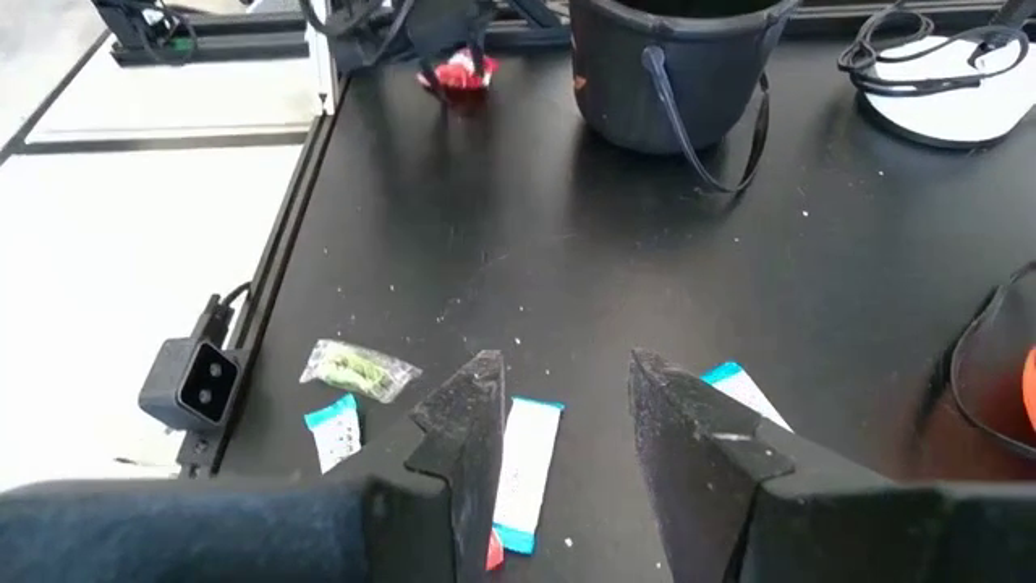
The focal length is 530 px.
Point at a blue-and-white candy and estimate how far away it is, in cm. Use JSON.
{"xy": [526, 454], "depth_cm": 30.4}
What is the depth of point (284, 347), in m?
0.37
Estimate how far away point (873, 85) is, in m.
0.45
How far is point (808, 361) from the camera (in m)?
0.34
